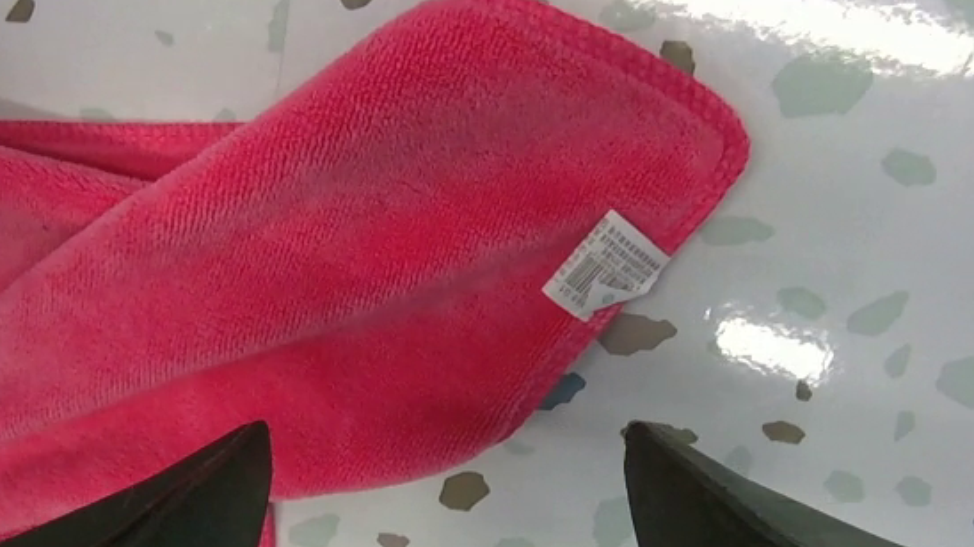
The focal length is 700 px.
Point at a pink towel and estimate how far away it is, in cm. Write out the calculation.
Pixel: (102, 297)
Endpoints: (255, 122), (339, 490)
Apparent size = √((339 − 255)² + (490 − 122)²) = 377 px
Actual size ≈ 9.7 cm
Depth = focal length × actual size ÷ apparent size = 700 × 9.7 ÷ 377 = 18.0 cm
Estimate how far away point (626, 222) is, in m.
0.157
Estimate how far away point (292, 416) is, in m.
0.189
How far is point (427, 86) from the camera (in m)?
0.147
